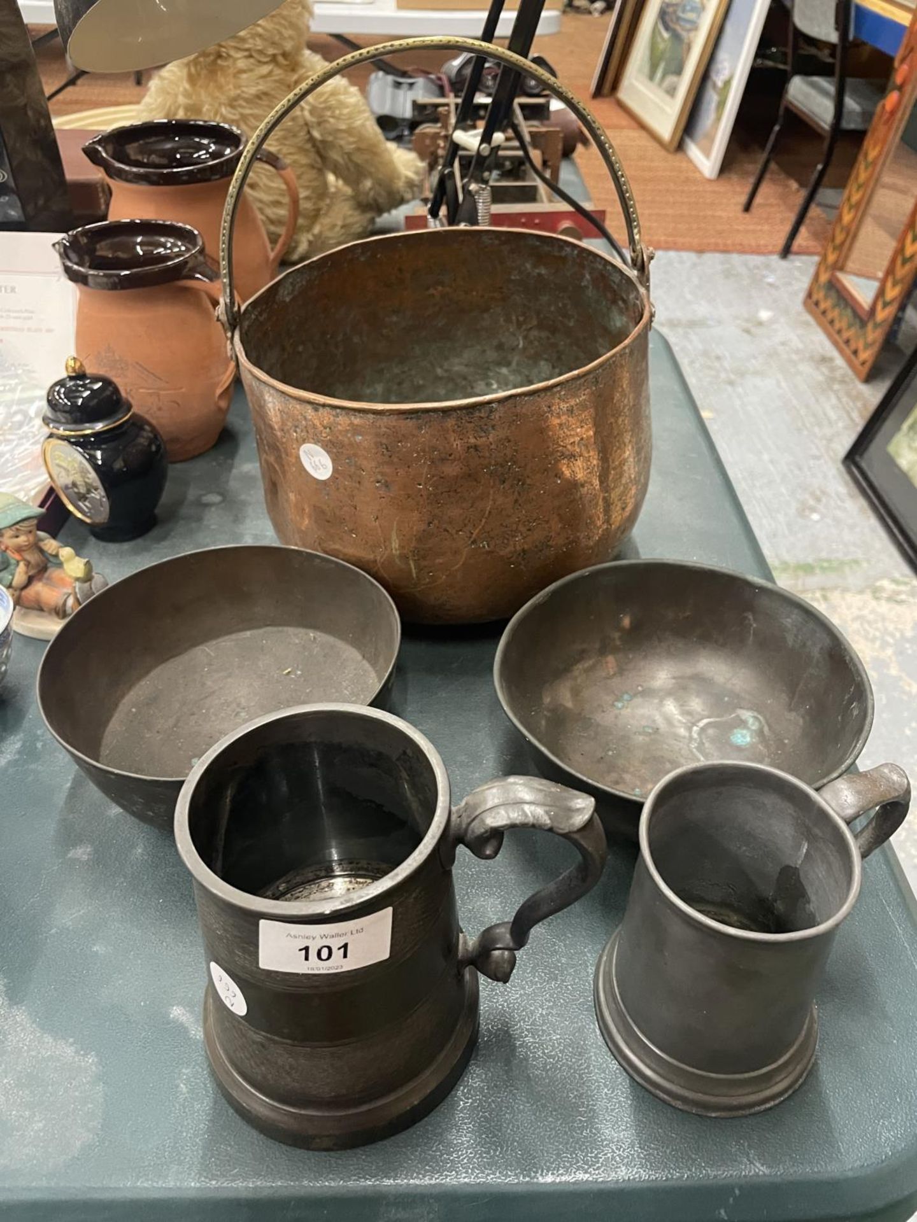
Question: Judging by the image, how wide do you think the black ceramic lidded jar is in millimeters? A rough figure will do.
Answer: 68 mm.

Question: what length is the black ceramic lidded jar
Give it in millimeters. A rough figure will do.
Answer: 112 mm.

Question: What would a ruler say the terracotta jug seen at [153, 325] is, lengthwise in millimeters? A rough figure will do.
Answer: 155 mm.

